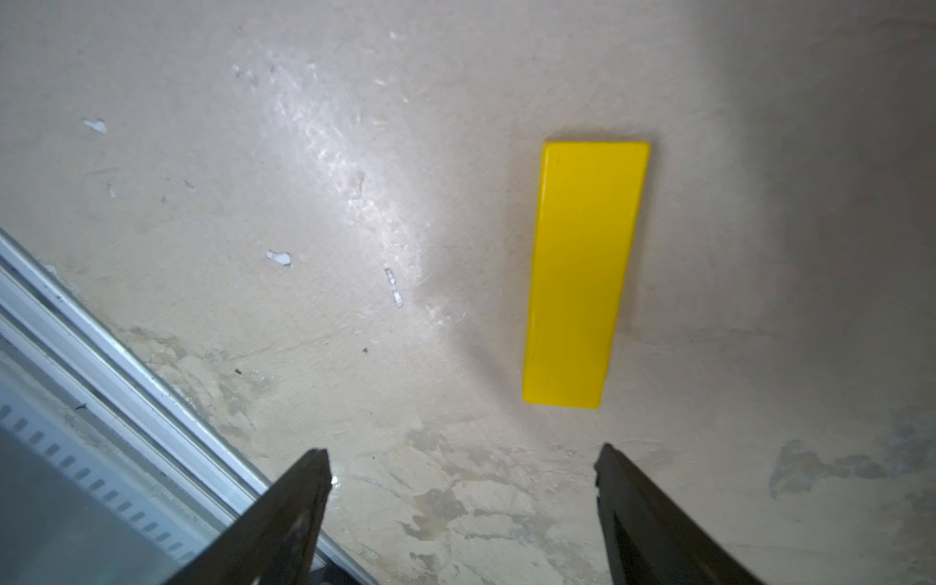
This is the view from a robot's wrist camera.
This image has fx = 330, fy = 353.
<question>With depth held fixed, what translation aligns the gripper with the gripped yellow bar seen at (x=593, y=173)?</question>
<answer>Right: 1.5 in, then up: 2.9 in</answer>
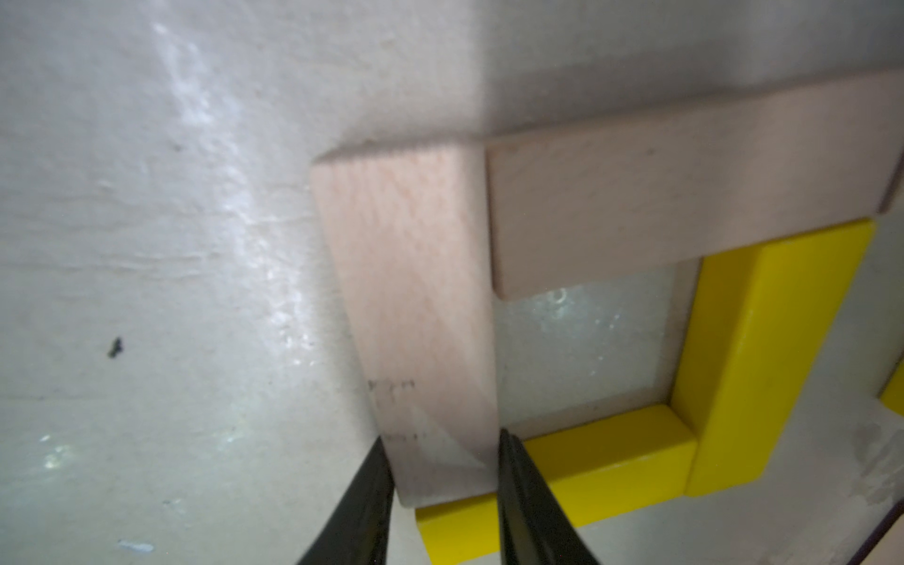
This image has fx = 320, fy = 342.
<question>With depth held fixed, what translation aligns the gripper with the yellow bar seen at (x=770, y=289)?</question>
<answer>Right: 3.0 in, then up: 2.1 in</answer>
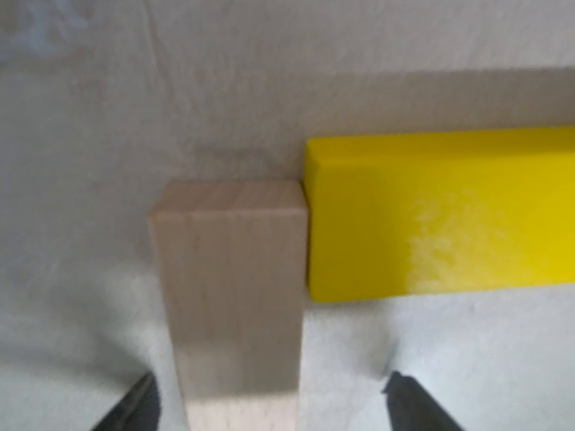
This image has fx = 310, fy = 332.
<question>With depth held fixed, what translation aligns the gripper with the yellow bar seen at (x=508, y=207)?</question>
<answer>Right: 1.6 in, then up: 2.5 in</answer>
